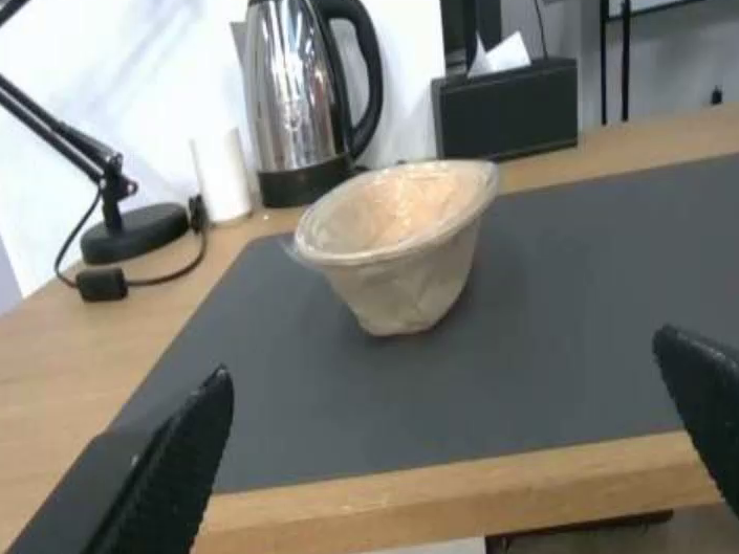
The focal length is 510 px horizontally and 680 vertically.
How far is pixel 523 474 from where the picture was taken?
19.9cm

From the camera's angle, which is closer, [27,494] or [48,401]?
[27,494]

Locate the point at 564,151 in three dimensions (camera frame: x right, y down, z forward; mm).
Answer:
(275, -132, 700)

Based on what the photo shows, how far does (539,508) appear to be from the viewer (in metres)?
0.196

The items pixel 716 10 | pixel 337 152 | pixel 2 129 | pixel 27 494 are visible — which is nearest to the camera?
pixel 27 494

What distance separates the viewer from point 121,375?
38.0cm

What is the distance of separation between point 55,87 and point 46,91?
0.017 meters

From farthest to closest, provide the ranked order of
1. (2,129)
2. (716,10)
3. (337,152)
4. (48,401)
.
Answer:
(716,10), (2,129), (337,152), (48,401)

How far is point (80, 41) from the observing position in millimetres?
863

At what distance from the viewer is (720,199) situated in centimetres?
43.2

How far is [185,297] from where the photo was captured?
0.499m

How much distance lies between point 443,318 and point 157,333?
24.8 cm

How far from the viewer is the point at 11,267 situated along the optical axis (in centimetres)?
100.0

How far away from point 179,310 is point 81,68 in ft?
1.887

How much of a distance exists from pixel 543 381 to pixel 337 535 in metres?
0.123

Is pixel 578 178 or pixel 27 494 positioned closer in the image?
pixel 27 494

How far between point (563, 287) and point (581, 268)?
31mm

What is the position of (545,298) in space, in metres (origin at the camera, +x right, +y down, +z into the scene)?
(0.121, 0.011, 0.337)

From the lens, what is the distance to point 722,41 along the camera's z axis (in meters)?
2.417

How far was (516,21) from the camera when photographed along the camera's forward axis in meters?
2.729

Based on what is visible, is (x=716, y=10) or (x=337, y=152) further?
(x=716, y=10)

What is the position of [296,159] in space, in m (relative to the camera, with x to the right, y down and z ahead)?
(-0.098, -0.120, 0.711)

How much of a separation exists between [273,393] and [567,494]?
6.87 inches
